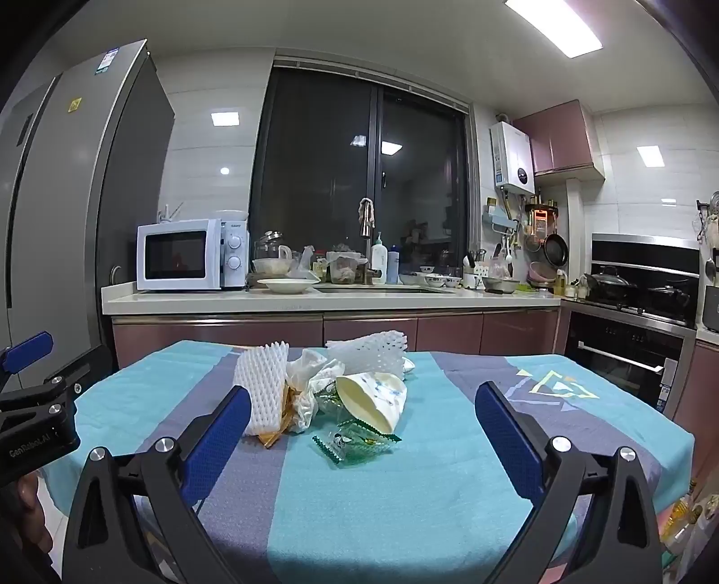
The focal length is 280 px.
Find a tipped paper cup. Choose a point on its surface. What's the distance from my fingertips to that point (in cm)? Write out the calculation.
Where the fingertips would meet: at (363, 386), depth ≈ 12.9 cm
Tipped paper cup: at (373, 398), depth ≈ 29.5 cm
Ahead = object depth - fingertip depth = 29.5 - 12.9 = 16.6 cm
Right of the fingertips ≈ 1.3 cm
Down from the fingertips ≈ 6.1 cm
Straight-line distance = sqrt(ahead^2 + right^2 + down^2) = sqrt(16.6^2 + 1.3^2 + 6.1^2) = 17.7 cm
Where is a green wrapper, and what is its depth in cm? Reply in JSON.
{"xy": [355, 443], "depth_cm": 25.5}
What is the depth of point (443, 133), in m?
1.669
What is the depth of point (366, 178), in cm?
150.7
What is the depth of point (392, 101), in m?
1.482
